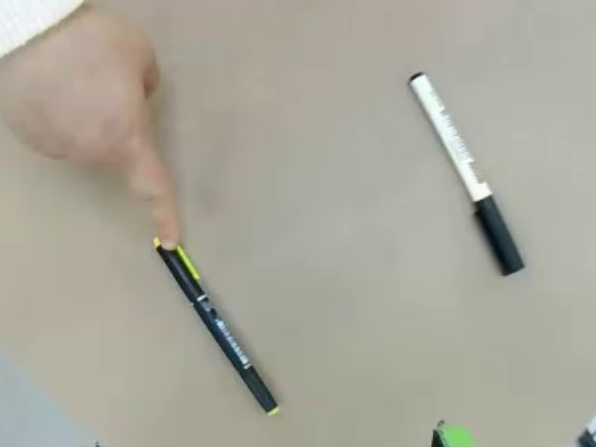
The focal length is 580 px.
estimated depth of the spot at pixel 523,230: 35.1 cm
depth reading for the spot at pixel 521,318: 34.9 cm
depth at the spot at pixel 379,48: 36.1 cm
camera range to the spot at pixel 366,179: 35.7 cm
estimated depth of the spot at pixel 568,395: 34.4 cm
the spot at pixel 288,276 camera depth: 35.7 cm
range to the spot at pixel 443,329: 35.1 cm
